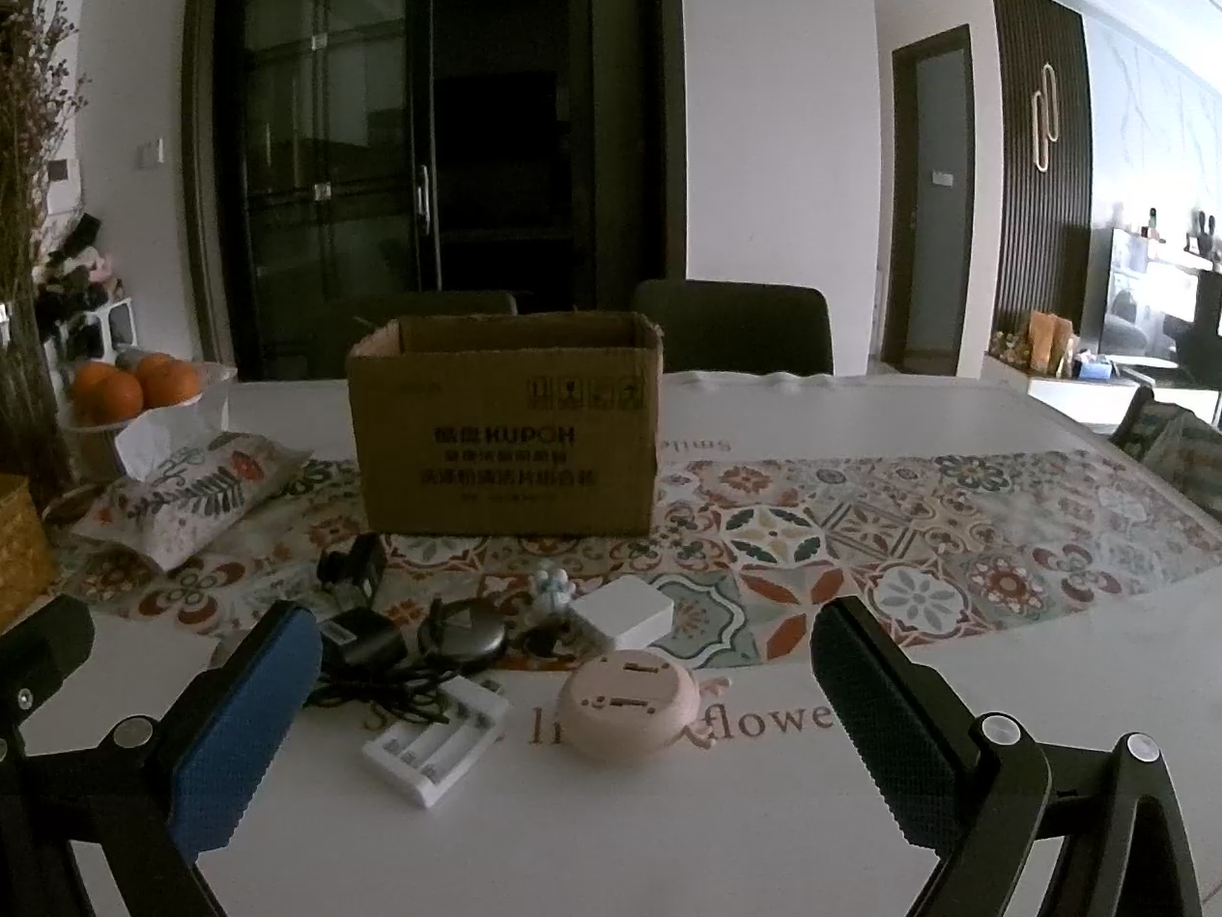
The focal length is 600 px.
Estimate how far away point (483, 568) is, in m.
0.429
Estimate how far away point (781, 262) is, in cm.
156.8
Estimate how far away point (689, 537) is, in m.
0.459
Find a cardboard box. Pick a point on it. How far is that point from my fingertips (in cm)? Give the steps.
Where the fingertips would meet: pixel (567, 596), depth ≈ 12.9 cm
Cardboard box: pixel (487, 423), depth ≈ 41.4 cm
Forward = object depth - fingertip depth = 41.4 - 12.9 = 28.5 cm
Right of the fingertips ≈ -5.4 cm
Down from the fingertips ≈ -4.3 cm
Distance = √(forward² + right² + down²) = √(28.5² + (-5.4)² + (-4.3)²) = 29.3 cm
